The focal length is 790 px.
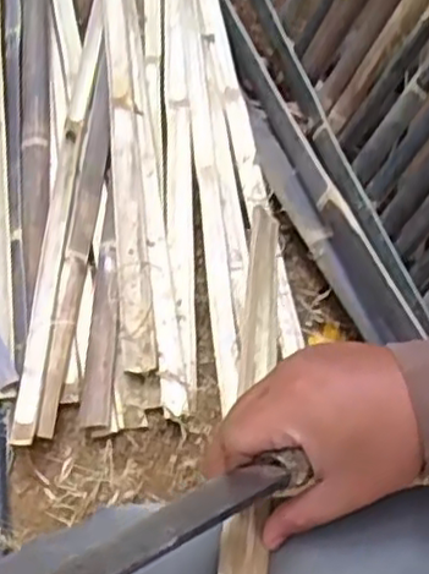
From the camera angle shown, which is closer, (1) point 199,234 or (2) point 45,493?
(2) point 45,493

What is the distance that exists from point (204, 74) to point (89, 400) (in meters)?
0.573

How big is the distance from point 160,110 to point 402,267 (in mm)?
469

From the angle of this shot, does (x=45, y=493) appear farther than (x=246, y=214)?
No

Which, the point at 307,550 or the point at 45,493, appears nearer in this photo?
the point at 307,550

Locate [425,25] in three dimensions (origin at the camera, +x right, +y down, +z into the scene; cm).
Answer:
(25.6, -31.0, 104.4)

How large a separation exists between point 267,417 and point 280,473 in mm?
30

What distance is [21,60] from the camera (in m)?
1.338

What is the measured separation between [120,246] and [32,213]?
0.133m

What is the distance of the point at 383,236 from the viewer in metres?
1.065

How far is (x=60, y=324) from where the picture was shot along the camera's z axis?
3.203 ft

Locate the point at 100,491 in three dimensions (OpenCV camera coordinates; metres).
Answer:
(-0.131, 0.234, 0.881)

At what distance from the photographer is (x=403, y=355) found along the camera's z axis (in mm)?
437

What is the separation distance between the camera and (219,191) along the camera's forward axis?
117.6 cm

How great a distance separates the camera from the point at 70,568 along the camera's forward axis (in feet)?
1.110

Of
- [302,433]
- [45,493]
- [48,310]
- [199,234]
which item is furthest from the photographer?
[199,234]

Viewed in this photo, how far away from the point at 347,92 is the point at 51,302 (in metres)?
0.496

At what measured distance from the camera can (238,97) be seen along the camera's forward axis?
49.23 inches

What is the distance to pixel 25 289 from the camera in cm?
104.5

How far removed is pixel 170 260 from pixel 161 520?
2.391 ft

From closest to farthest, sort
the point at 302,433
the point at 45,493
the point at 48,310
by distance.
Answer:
the point at 302,433 → the point at 45,493 → the point at 48,310

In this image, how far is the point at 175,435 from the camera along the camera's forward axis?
93.9cm

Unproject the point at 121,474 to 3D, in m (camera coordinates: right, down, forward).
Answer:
(-0.109, 0.220, 0.905)
